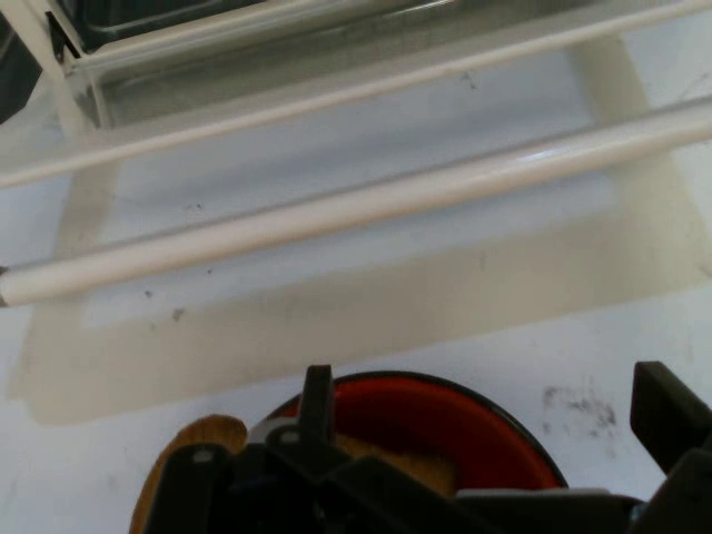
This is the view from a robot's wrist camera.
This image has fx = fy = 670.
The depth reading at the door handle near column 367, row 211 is 11 inches.
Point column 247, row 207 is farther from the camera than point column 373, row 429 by 6 inches.
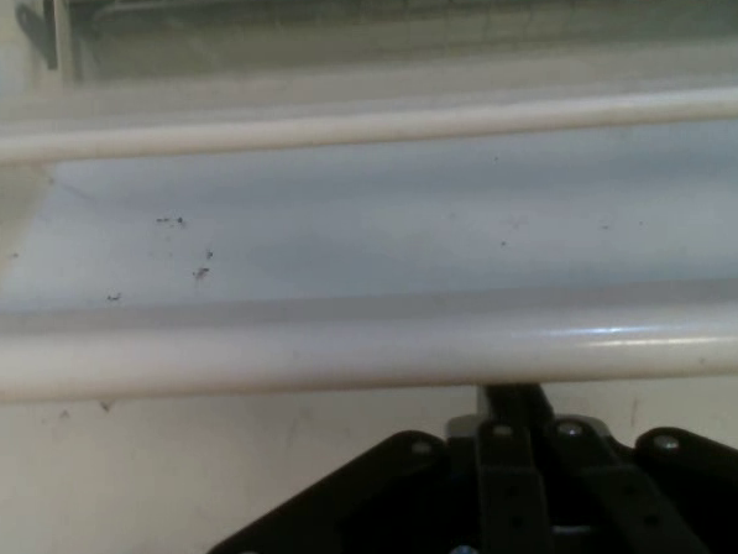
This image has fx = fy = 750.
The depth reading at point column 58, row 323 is 6 inches.
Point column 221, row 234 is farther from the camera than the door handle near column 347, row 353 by 7 inches.
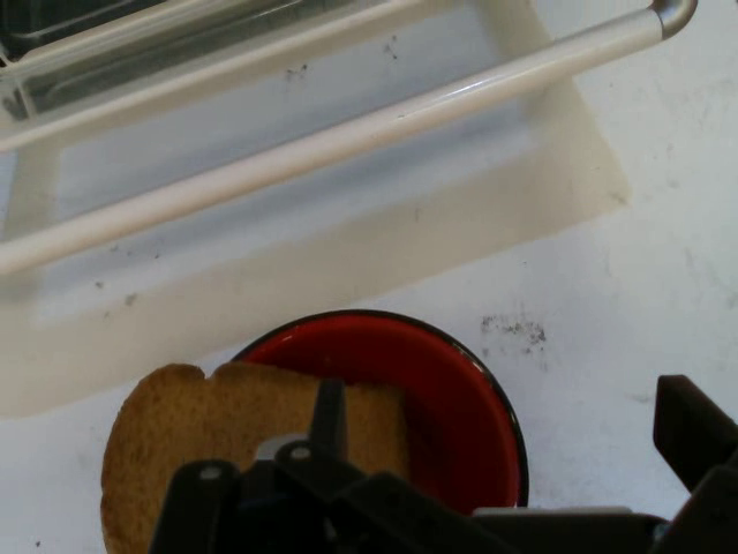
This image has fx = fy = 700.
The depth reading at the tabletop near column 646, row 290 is 15 inches.
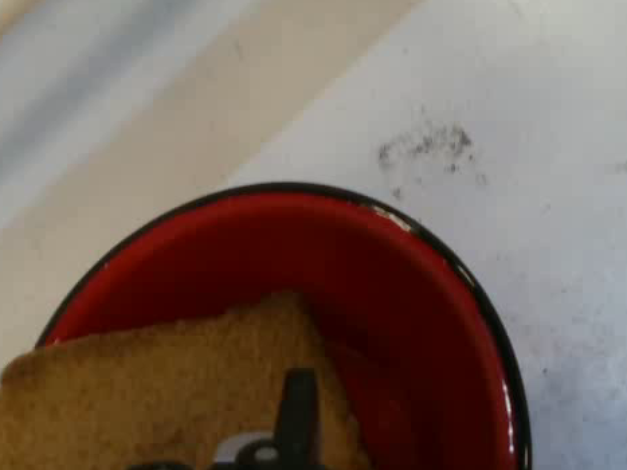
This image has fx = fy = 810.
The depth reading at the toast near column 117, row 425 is 9 inches.
